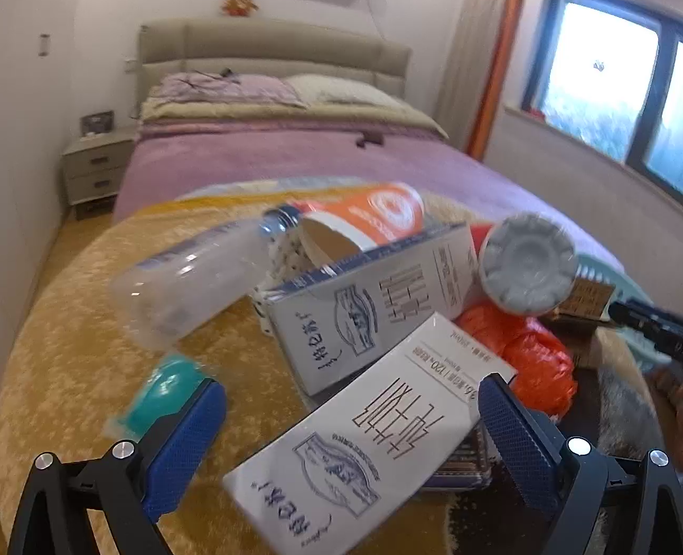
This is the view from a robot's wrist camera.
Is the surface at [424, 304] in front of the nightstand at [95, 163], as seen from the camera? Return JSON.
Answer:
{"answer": true}
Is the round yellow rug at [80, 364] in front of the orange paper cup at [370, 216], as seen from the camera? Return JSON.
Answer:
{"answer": true}
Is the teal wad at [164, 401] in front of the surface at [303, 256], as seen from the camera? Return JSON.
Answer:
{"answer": true}
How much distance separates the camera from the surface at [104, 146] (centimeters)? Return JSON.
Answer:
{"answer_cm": 132}
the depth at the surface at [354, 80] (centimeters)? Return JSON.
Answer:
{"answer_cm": 192}
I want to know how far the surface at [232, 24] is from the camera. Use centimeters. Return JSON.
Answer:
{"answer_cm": 139}
